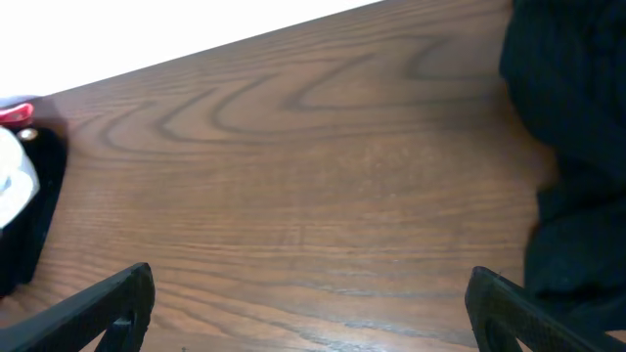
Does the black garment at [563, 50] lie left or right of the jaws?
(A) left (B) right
B
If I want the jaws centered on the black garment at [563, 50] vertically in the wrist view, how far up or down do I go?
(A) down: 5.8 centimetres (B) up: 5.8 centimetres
B
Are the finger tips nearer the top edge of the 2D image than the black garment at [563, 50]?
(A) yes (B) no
B
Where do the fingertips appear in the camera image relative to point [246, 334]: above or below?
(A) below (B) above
B
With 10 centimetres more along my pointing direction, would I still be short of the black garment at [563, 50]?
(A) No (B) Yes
B
